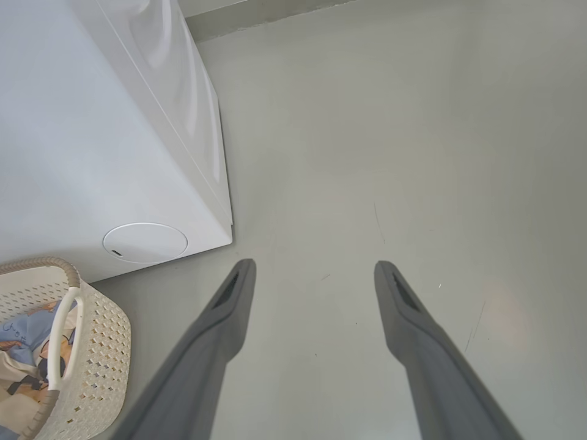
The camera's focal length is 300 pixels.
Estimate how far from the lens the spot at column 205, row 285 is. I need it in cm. 45.8
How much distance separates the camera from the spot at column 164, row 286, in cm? 47.1
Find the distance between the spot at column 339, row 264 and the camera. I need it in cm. 43.6
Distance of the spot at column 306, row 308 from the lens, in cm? 41.3
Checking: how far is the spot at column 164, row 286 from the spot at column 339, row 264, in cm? 27.0
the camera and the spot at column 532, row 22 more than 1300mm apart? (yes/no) No
